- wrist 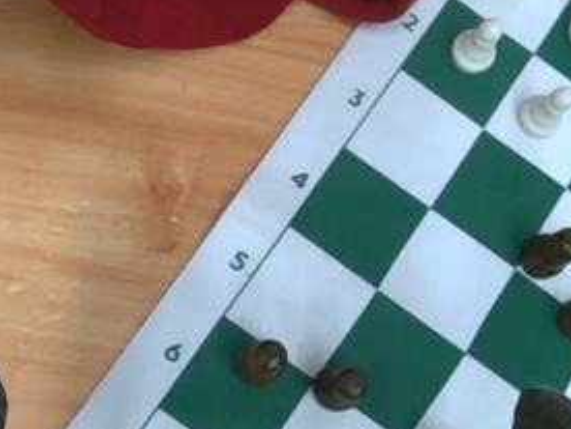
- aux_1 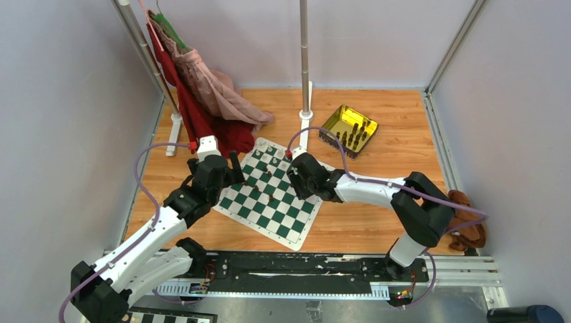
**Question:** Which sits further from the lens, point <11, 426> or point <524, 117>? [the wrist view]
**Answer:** point <524, 117>

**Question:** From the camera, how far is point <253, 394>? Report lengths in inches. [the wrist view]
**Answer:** around 11.4 inches

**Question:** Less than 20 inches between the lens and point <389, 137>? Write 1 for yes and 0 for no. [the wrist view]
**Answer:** 1

